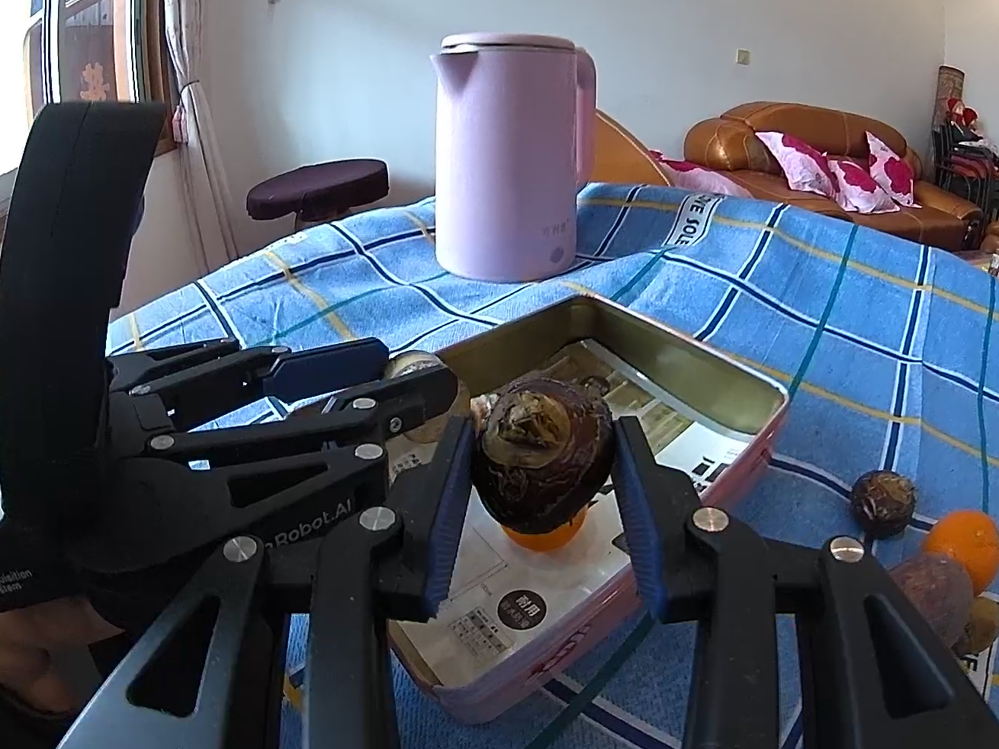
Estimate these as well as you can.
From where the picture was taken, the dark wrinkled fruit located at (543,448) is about 4.1 in away.
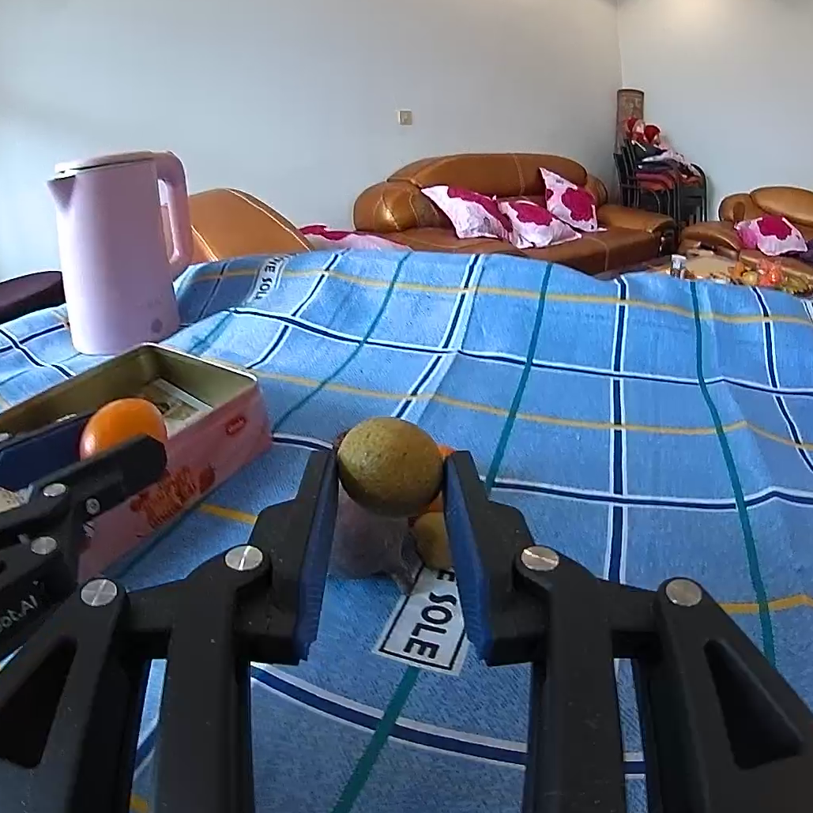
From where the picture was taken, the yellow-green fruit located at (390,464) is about 4.4 in away.
